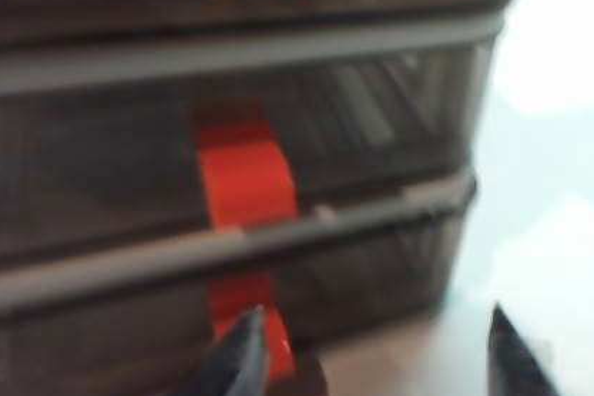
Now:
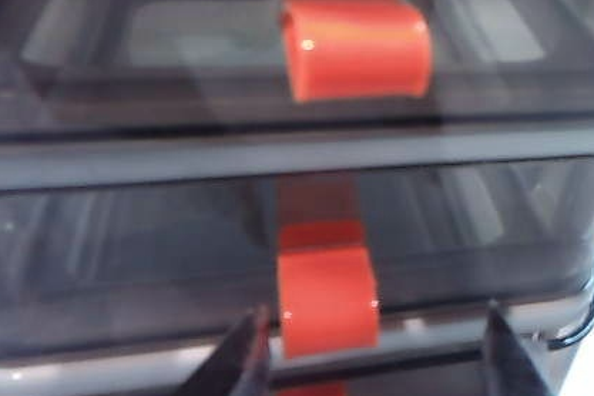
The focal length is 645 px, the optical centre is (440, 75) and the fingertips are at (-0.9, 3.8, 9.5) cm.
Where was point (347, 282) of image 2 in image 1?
[262, 165]
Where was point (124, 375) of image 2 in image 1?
[59, 278]
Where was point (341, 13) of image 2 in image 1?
out of view
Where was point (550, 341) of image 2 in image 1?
[440, 214]
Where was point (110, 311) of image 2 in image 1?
[42, 222]
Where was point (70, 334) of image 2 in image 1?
[6, 245]
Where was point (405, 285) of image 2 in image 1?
[311, 177]
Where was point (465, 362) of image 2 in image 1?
[368, 239]
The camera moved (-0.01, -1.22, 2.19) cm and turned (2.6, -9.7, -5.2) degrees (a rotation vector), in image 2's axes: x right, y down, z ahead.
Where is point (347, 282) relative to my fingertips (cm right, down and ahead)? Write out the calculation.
In image 1: (262, 165)
Lens distortion: small
With the camera's turn undone = (262, 165) rotated by (-2.6, 9.7, 5.2) degrees = (366, 180)
Shift in y = 180 - 282 = -102 px
Pixels from centre = 180 - 75 = 105 px
Depth = (focal length * move down - pixels from centre * move ahead) / shift = (645 * (-1.22) - 105 * 2.19) / (-102) = (-786.9 - 229.95) / (-102) = -1016.85 / (-102) = 10.0 cm
Right of the camera = (x - centre x) * depth / focal length = (347 - 440) * 10.0 / 645 = -1.4 cm
Down from the camera = (y - centre y) * depth / focal length = (282 - 75) * 10.0 / 645 = 3.2 cm
Offset = (right, down, depth) - fingertips = (-1.4, 3.2, 10.0) - (-0.9, 3.8, 9.5) = (-0.5, -0.6, 0.5) cm
Would the fingertips close on that exact spot? maybe
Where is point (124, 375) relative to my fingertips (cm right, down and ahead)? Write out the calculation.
In image 1: (59, 278)
Lens distortion: small
With the camera's turn undone = (59, 278) rotated by (-2.6, 9.7, 5.2) degrees = (174, 264)
Shift in y = 264 - 375 = -111 px
Pixels from centre = 264 - 75 = 189 px
Depth = (focal length * move down - pixels from centre * move ahead) / shift = (645 * (-1.22) - 189 * 2.19) / (-111) = (-786.9 - 413.91) / (-111) = -1200.81 / (-111) = 10.8 cm
Right of the camera = (x - centre x) * depth / focal length = (124 - 440) * 10.8 / 645 = -5.3 cm
Down from the camera = (y - centre y) * depth / focal length = (375 - 75) * 10.8 / 645 = 5.0 cm
Offset = (right, down, depth) - fingertips = (-5.3, 5.0, 10.8) - (-0.9, 3.8, 9.5) = (-4.4, 1.2, 1.3) cm
Would the fingertips close on that exact spot? maybe
